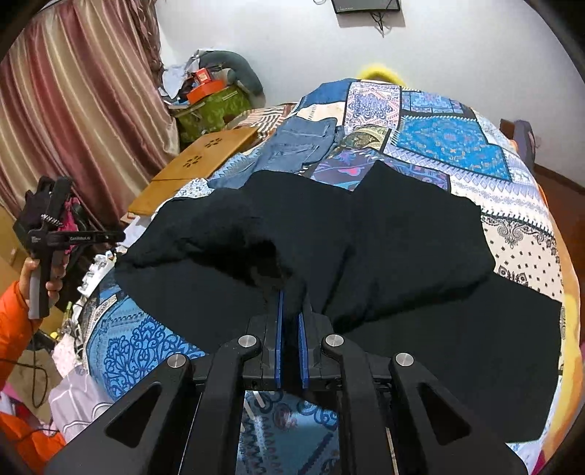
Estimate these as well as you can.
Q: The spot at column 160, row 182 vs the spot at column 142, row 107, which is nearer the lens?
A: The spot at column 160, row 182 is closer.
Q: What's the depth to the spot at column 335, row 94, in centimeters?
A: Roughly 60.4cm from the viewpoint.
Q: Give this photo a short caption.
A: Dark cloth on a patterned bed
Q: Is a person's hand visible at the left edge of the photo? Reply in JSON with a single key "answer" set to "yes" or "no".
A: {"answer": "yes"}
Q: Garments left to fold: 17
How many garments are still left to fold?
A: There are 17 garments left to fold.
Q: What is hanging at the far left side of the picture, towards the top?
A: It is a long, striped curtain in reddish and beige tones.
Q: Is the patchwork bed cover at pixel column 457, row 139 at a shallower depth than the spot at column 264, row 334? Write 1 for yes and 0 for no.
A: 0
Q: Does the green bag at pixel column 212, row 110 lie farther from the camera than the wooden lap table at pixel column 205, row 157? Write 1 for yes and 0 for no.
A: 1
